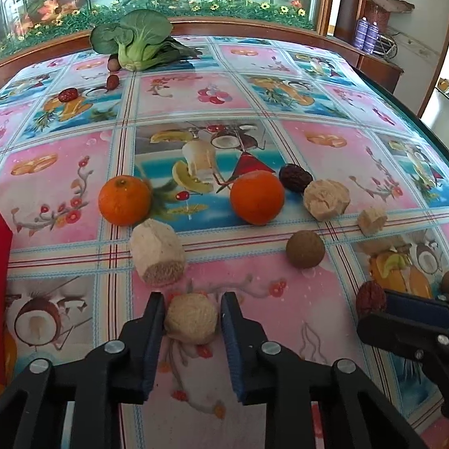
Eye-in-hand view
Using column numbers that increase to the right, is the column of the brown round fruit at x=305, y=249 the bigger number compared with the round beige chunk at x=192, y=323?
Yes

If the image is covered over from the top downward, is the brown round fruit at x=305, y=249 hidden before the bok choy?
No

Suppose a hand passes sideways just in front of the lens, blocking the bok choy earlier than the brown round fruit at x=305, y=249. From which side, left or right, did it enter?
Left

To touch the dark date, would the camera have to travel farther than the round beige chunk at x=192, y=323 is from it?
Yes

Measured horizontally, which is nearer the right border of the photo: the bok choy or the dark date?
The dark date

